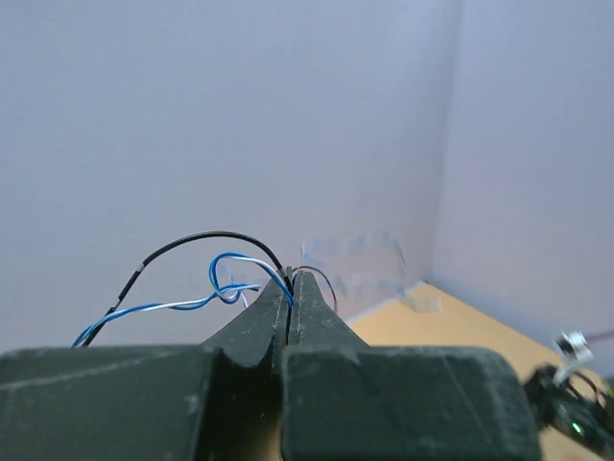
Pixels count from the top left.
Check: the spot at <551, 89> nearer than 1 m to camera? Write 1 for yes and 0 for no.
1
If you measured from the camera, would the spot at <545, 406> or the spot at <478, 14> be closer? Tell me briefly.
That's the spot at <545, 406>.
Could you estimate how far the spot at <270, 428> is from the camera? Tell me briefly.
Its depth is about 0.064 m.
Checking: how far is the spot at <545, 108> from my camera right now? Tell me briefly.
0.776 m or so.
Please report the distance between the lens and the spot at <199, 327>. Tell me briefly.
0.733 m, roughly.
